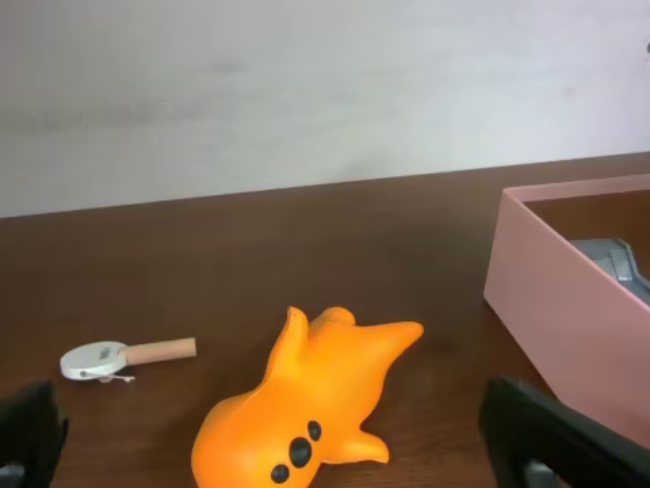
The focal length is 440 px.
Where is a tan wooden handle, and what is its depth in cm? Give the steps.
Location: (171, 350)
Edge pixels: (125, 356), (195, 347)
Apparent size = √((195 − 125)² + (356 − 347)²) = 71 px
Real size ≈ 5.3 cm
Depth = focal length × real size ÷ apparent size = 440 × 5.3 ÷ 71 = 32.8 cm
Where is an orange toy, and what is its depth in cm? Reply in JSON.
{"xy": [279, 429], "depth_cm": 21.4}
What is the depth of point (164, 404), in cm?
31.1
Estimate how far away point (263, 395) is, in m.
0.230
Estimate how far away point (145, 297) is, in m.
0.425
